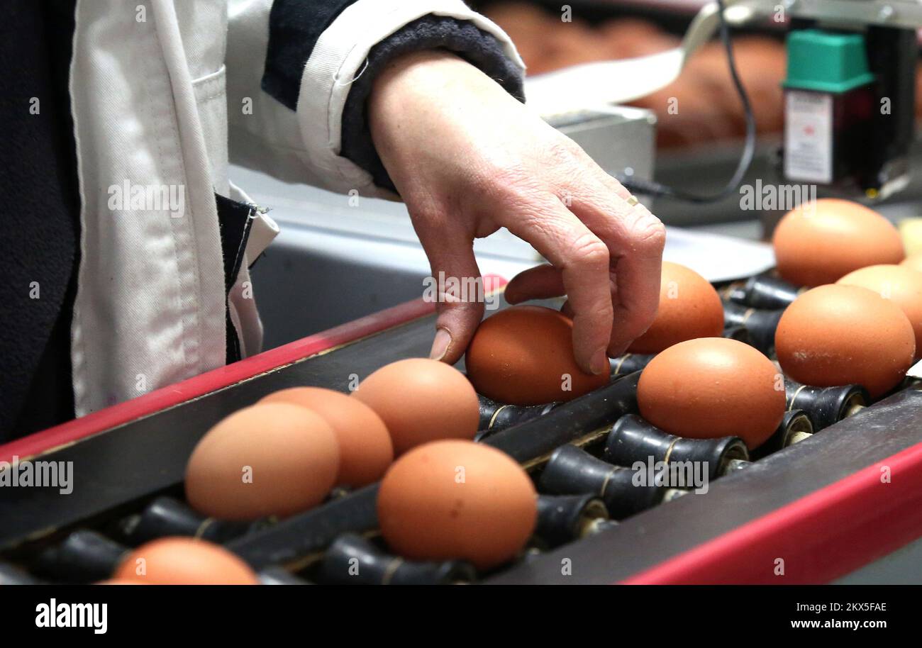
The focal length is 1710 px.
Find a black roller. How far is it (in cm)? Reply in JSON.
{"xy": [386, 567], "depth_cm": 60.7}
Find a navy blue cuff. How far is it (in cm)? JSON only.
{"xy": [410, 42], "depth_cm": 78.0}
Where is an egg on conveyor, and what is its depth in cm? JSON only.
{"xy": [457, 503], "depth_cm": 61.0}
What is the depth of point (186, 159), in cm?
77.4
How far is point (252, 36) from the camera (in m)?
0.848
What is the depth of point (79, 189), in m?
0.750
